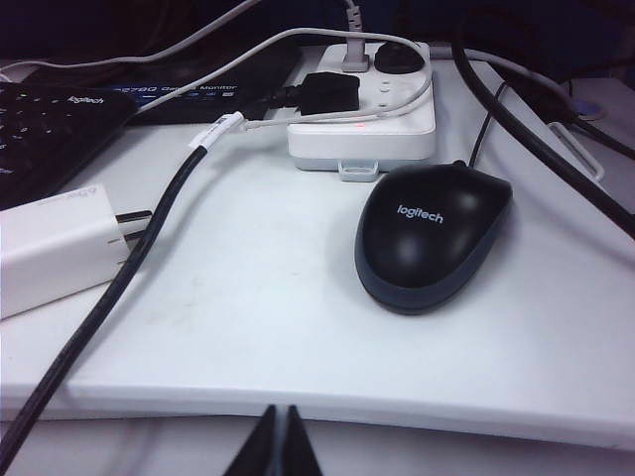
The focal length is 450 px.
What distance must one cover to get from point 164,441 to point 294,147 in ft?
0.560

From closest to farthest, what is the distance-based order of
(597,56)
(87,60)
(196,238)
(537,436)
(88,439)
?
(537,436) → (88,439) → (196,238) → (87,60) → (597,56)

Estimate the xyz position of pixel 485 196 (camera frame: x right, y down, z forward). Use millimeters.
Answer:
(75, -18, 208)

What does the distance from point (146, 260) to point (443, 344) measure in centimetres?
14.8

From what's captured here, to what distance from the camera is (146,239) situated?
218 mm

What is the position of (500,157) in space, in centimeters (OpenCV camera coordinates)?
(11.6, -5.2, 29.6)

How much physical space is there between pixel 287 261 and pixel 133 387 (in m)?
0.087

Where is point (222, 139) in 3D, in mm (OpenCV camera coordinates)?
(-73, -71, 331)

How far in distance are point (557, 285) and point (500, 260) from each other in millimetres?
26

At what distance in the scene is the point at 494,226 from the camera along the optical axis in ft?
0.668

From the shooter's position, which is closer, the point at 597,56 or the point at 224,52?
the point at 224,52

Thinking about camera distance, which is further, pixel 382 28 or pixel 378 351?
pixel 382 28

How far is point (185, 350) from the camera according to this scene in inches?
7.23

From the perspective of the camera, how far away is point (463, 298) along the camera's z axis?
0.198 metres

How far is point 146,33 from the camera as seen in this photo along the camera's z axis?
0.424 meters

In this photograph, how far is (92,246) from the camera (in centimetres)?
20.4

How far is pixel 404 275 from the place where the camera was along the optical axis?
0.607 ft

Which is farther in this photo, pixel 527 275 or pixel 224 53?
pixel 224 53

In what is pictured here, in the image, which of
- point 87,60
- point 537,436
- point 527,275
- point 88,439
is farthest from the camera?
point 87,60

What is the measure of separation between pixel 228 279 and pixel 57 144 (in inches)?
6.51

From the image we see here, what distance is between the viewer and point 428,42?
0.510 metres

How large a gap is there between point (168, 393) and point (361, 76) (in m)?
0.257

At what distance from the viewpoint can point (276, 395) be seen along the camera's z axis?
16.7 cm
